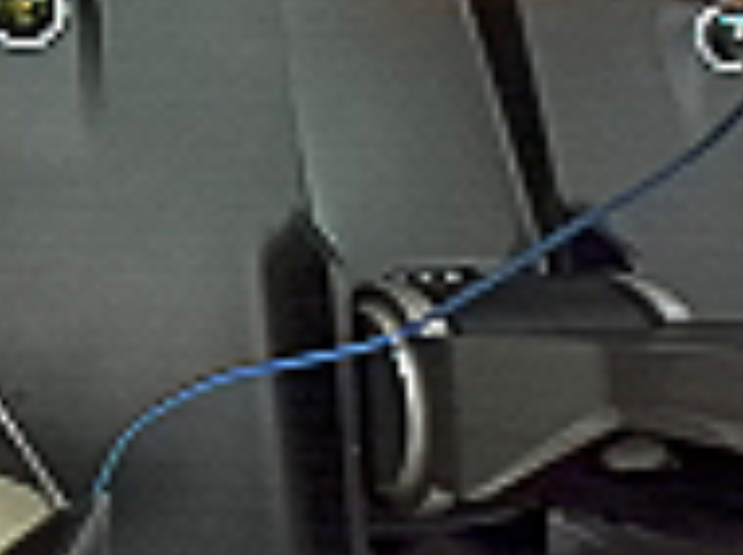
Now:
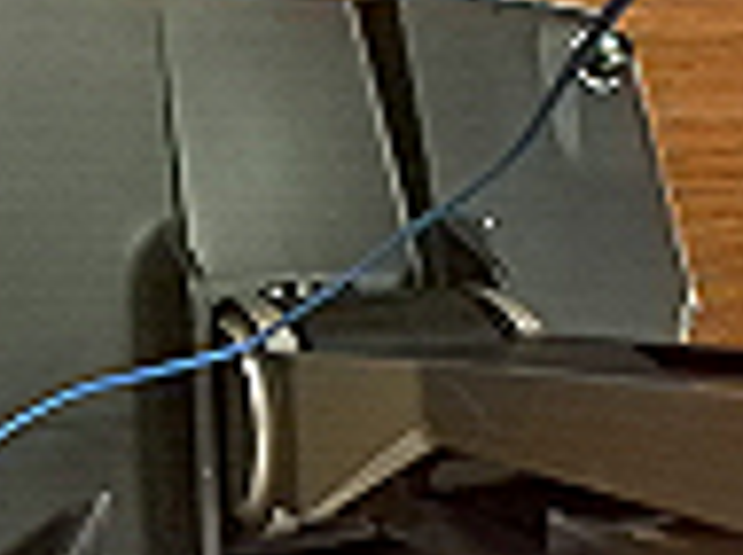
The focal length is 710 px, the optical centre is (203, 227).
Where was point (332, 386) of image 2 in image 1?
[499, 370]
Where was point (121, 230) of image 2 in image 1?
[254, 219]
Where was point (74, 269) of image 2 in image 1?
[211, 257]
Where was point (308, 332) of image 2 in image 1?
[458, 317]
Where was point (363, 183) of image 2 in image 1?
[481, 168]
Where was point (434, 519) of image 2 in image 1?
[605, 496]
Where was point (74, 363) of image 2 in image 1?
[215, 347]
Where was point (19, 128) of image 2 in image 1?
[154, 121]
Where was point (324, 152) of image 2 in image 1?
[442, 139]
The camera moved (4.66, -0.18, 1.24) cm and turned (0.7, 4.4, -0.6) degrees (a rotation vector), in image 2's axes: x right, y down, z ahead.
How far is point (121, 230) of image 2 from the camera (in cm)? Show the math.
Same point in image 1: (254, 219)
Lens distortion: small
Without the rotation = (254, 219) rotated by (-0.7, -4.4, 0.6) degrees = (199, 228)
Disparity in x = 199 − 121 = 78 px
Pixels from centre = 199 − 203 = -4 px
Depth = (focal length × move right − pixels from centre × move ahead) ÷ disparity = (710 × 4.66 − (-4) × 1.24) ÷ 78 = (3308.6 − (-4.96)) ÷ 78 = 3313.56 ÷ 78 = 42.5 cm
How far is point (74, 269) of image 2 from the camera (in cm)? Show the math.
Same point in image 1: (211, 257)
Lens distortion: small
Without the rotation = (211, 257) rotated by (-0.7, -4.4, 0.6) degrees = (156, 266)
Disparity in x = 156 − 74 = 82 px
Pixels from centre = 156 − 203 = -47 px
Depth = (focal length × move right − pixels from centre × move ahead) ÷ disparity = (710 × 4.66 − (-47) × 1.24) ÷ 82 = (3308.6 − (-58.28)) ÷ 82 = 3366.88 ÷ 82 = 41.1 cm
